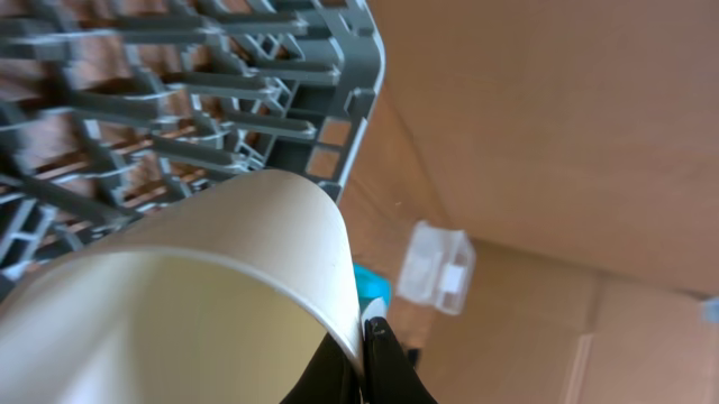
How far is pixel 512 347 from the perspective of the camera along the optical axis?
45.51 inches

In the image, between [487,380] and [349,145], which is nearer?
[349,145]

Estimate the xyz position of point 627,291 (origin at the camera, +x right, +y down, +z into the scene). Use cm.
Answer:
(79.3, 26.3, 107.3)

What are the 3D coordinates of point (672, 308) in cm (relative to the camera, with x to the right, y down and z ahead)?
(88.0, 29.7, 101.9)

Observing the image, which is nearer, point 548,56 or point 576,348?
point 548,56

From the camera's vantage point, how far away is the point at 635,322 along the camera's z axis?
3.423 feet

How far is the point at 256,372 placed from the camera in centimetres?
13.2

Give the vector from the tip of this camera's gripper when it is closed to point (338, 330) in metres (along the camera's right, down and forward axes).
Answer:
(-0.003, -0.008, -0.022)

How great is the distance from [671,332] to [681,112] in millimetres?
902

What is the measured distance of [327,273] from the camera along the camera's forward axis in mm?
91

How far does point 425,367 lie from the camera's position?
124.6cm

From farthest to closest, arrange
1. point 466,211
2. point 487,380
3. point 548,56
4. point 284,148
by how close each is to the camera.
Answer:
point 487,380 > point 466,211 > point 548,56 > point 284,148

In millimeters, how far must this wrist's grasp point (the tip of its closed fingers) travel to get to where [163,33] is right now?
187

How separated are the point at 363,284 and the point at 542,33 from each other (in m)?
0.464

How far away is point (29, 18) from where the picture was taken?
183 millimetres

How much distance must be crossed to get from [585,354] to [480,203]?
58.9 cm

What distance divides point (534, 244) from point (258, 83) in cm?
105.4

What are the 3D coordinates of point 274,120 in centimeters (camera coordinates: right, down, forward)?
(-6.7, -6.4, 28.5)

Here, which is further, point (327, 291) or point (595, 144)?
point (595, 144)

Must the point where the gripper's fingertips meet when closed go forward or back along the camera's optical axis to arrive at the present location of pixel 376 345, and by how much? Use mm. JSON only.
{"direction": "back", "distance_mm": 21}

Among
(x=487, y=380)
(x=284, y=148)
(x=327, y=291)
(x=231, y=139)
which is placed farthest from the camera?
(x=487, y=380)

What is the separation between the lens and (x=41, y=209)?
199mm

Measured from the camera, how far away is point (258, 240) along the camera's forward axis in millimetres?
83

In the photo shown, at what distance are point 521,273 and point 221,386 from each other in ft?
4.067

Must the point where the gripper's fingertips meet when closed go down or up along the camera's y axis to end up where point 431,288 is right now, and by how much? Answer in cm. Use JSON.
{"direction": "down", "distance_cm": 16.1}

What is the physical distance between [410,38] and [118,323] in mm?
457

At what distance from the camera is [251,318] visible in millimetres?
141
